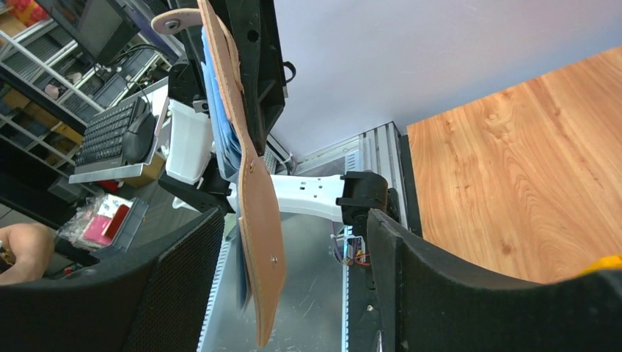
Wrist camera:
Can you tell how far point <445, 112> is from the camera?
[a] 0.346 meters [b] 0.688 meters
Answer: [b]
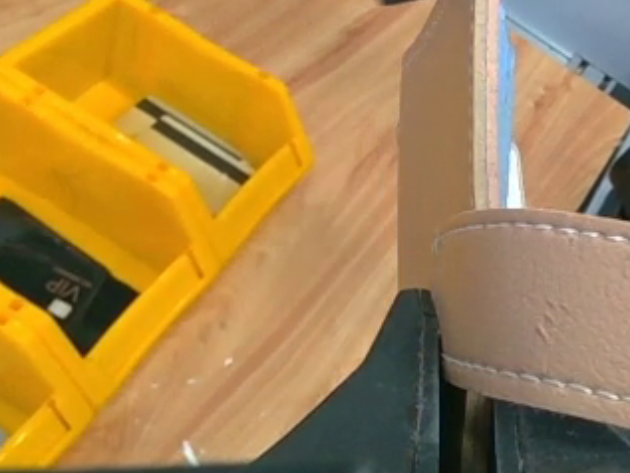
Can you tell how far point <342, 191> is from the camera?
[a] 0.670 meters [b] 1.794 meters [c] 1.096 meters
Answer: [a]
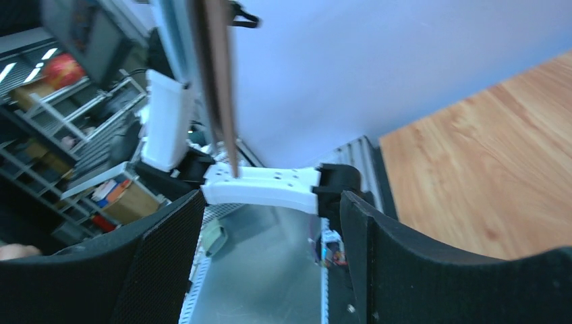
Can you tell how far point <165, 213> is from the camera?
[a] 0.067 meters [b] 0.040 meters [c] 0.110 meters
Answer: [c]
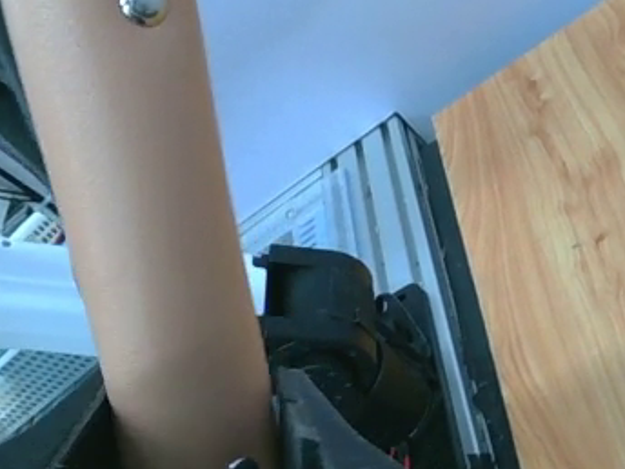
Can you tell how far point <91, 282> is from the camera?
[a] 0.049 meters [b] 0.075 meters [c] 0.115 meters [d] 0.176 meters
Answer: [c]
